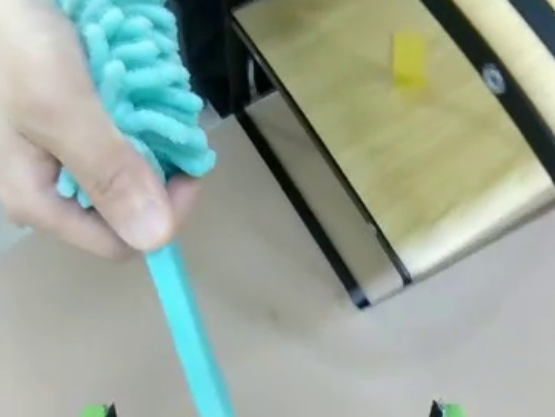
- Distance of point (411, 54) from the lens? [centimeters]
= 34.3
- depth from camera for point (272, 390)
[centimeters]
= 44.0
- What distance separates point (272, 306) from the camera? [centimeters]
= 45.9
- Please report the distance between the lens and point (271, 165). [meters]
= 0.491
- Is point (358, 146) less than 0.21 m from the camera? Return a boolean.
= False
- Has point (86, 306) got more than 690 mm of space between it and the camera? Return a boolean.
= False
